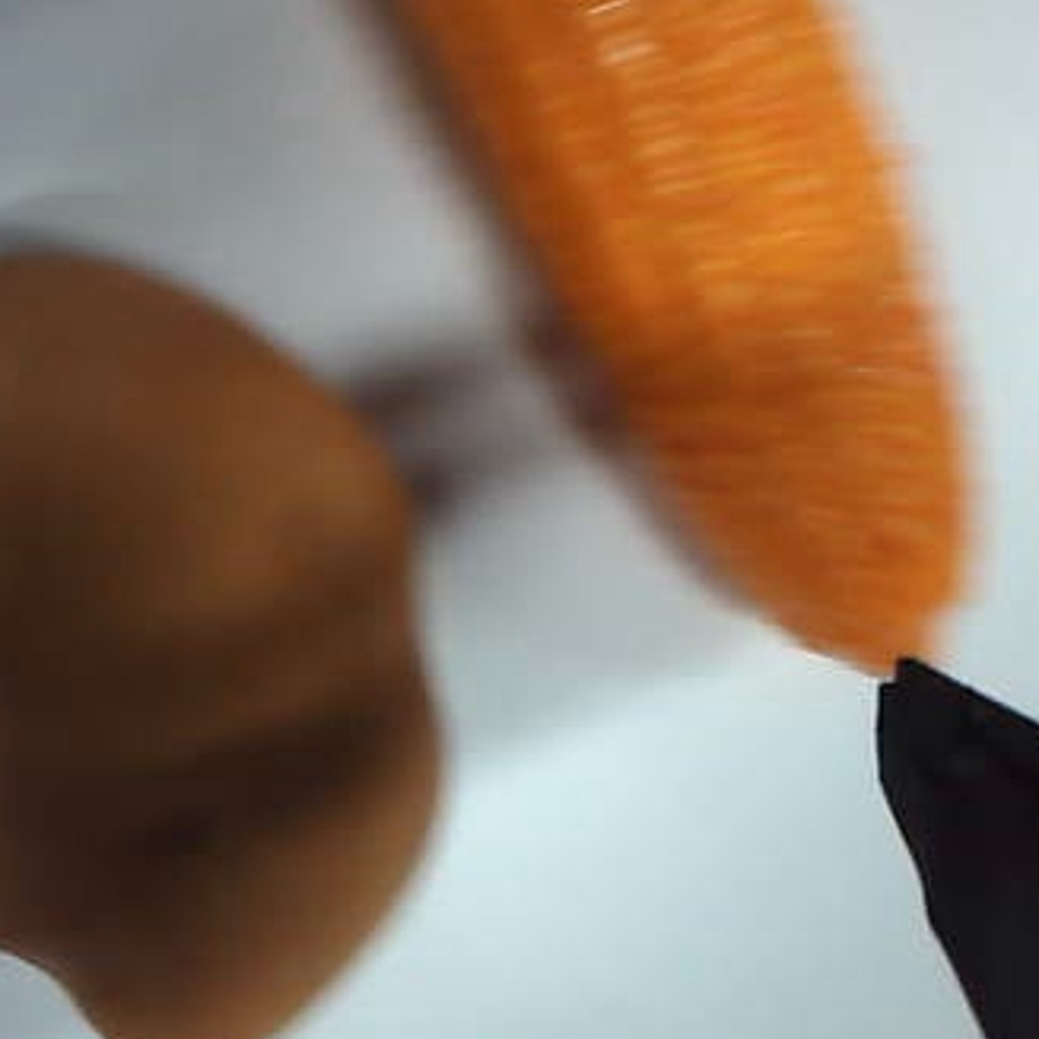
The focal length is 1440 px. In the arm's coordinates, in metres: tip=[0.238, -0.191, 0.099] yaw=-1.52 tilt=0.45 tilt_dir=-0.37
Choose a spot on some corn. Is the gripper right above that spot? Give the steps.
Corn: at (678, 173)
Where the gripper would land: (348, 678)
Error right in the image ~ 0.042 m
Error up in the image ~ 0.059 m
Image right, in the arm's axes = (cos(yaw), sin(yaw)) = (cos(-1.52), sin(-1.52)) = (0.051, -0.999)
Image up, in the arm's axes = (-sin(yaw), cos(yaw)) = (0.999, 0.051)
Move = error right * image right + error up * image up = 0.042 * (0.051, -0.999) + 0.059 * (0.999, 0.051) = (0.061, -0.039) m
Goal = tip + move = (0.238, -0.191) + (0.061, -0.039) = (0.299, -0.230) m
Length of the move = sqrt(0.061**2 + (-0.039)**2) = 0.072 m
Lined up (within 0.02 m)? 0.072 >= 0.02, so no
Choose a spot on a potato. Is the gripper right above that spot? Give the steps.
Potato: at (138, 678)
Where the gripper would land: (348, 678)
Error right in the image ~ -0.023 m
Error up in the image ~ 0.001 m
Image right, in the arm's axes = (cos(yaw), sin(yaw)) = (cos(-1.52), sin(-1.52)) = (0.051, -0.999)
Image up, in the arm's axes = (-sin(yaw), cos(yaw)) = (0.999, 0.051)
Move = error right * image right + error up * image up = -0.023 * (0.051, -0.999) + 0.001 * (0.999, 0.051) = (0.000, 0.023) m
Goal = tip + move = (0.238, -0.191) + (0.000, 0.023) = (0.238, -0.168) m
Length of the move = sqrt(0.000**2 + 0.023**2) = 0.023 m
Lined up (within 0.02 m)? 0.023 >= 0.02, so no
